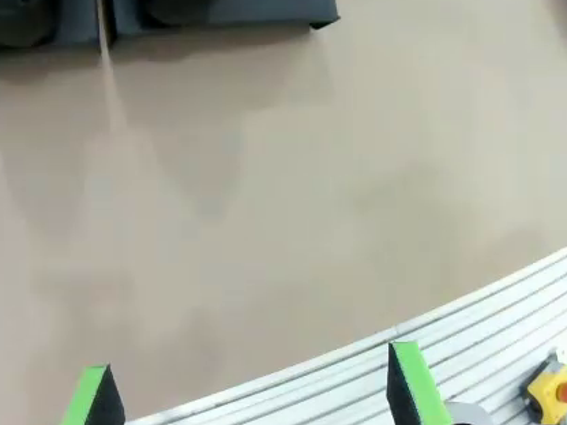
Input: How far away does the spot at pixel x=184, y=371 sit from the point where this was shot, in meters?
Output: 0.419 meters
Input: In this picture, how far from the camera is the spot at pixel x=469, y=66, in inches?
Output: 23.4 inches
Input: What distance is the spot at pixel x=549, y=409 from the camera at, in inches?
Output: 25.9 inches
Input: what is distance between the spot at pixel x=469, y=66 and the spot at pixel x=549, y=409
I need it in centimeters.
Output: 52.9 centimeters
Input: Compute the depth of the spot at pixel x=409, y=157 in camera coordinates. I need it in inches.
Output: 21.1 inches
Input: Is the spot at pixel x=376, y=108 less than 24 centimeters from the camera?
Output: no
